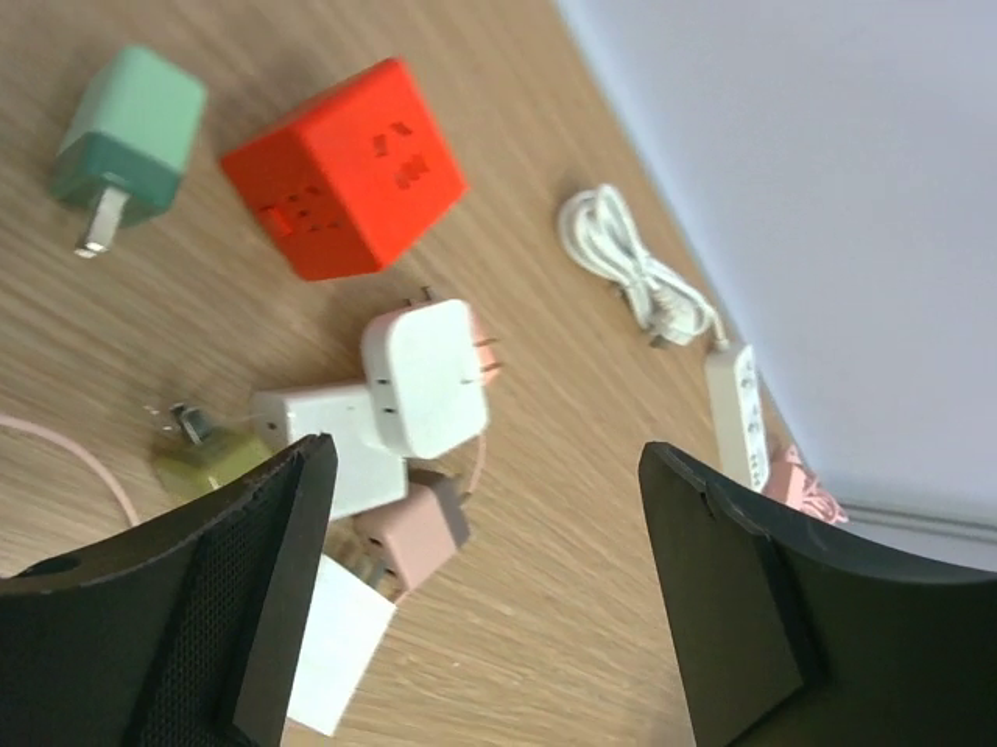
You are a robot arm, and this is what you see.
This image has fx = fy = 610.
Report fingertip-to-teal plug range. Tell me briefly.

roughly 13.7cm

